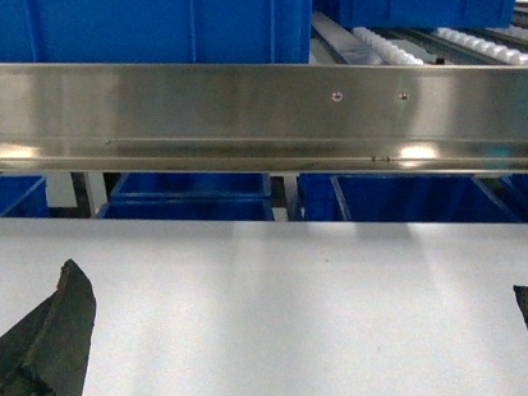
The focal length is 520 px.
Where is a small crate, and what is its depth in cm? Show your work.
Location: (179, 208)
Opposite edges: (100, 210), (271, 210)
Span in the image = 271 − 100 = 171 px
Real span ≈ 35.1 cm
Depth = focal length × real span ÷ span in the image = 520 × 35.1 ÷ 171 = 106.7 cm
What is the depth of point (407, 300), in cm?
45.4
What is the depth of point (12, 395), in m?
0.071
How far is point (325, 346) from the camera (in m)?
0.408
